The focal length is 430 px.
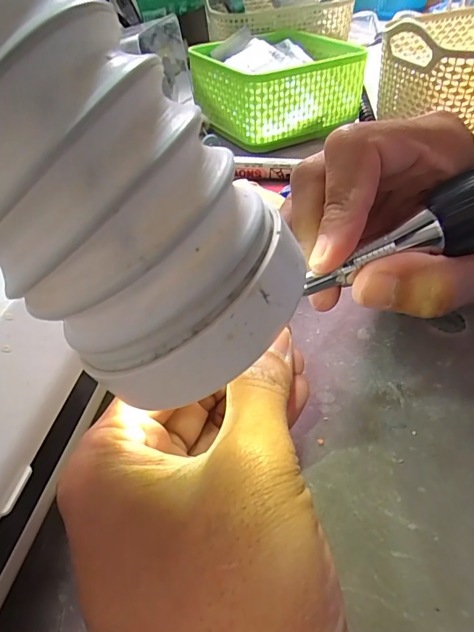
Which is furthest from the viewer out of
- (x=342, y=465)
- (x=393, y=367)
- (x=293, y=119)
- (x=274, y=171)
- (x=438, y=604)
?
(x=293, y=119)

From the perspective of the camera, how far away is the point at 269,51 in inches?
16.84

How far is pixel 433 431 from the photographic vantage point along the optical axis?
18.0 cm

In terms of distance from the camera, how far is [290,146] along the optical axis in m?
0.39

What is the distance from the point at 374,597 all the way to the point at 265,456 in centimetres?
7.9

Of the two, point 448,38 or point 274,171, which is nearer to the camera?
point 274,171

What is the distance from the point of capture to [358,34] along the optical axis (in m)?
0.59

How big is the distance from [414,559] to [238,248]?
0.13 m

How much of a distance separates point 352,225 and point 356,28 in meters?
0.59

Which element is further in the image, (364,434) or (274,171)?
(274,171)

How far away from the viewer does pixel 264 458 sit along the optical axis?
0.329 feet

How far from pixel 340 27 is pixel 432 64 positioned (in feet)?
0.67

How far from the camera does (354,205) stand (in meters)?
0.14

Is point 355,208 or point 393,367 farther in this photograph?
point 393,367

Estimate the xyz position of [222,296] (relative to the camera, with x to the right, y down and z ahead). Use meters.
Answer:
(-0.003, -0.004, 0.087)

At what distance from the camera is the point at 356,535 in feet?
0.50

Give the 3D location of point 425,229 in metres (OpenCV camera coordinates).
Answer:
(0.066, -0.030, 0.149)

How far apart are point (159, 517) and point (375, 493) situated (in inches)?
3.89

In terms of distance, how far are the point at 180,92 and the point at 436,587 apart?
1.790 feet

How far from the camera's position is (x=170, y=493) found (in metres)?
0.10

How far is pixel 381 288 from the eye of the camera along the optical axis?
14.2 centimetres

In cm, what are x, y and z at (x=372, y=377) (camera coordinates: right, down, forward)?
(6.4, 2.9, 20.1)

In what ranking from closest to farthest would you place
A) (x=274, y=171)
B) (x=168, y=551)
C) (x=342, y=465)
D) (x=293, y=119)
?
(x=168, y=551) < (x=342, y=465) < (x=274, y=171) < (x=293, y=119)
